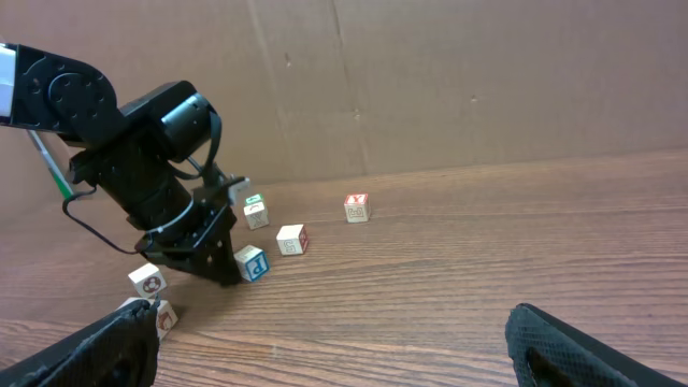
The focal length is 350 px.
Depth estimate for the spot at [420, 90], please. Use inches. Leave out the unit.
22.0
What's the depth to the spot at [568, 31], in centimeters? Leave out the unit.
47.5
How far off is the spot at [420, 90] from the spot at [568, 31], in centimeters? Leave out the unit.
21.1
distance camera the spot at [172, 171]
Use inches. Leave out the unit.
13.8
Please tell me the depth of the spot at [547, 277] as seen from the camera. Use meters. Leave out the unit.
0.335
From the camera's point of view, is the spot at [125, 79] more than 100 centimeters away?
nope
